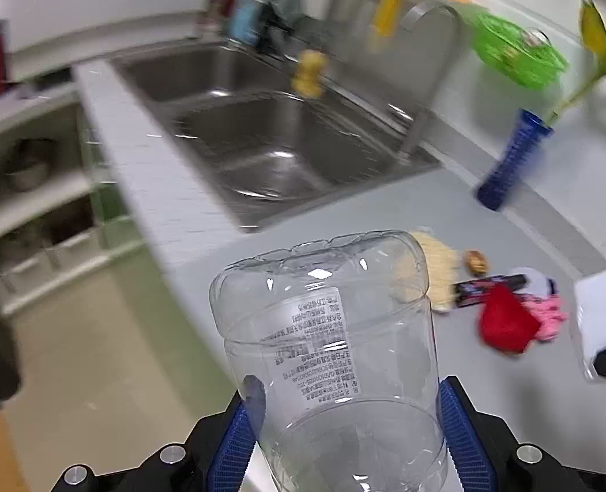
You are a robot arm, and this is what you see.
Between the tray at (605, 319) and the tan loofah at (437, 264), the nearer to the camera turns out to be the tray.
Along the camera's viewing axis, the nut shell at (476, 260) is 16 inches out.
Checking the red cloth at (507, 319) against pixel (303, 67), the farther from the camera turns out to be pixel (303, 67).
Between the dark wrapper at (481, 287) and pixel (80, 98), the lens is nearest to the dark wrapper at (481, 287).
As the crow flies, the tan loofah at (437, 264) to the dark wrapper at (481, 287) is 2 inches.
Pixel (379, 62) has a depth from the camera of 27 inches.
Measured from the camera, the closer of the pink cloth at (550, 316) and the sink at (256, 143) is the pink cloth.
Measured from the camera, pixel (334, 132) is 25 inches away.
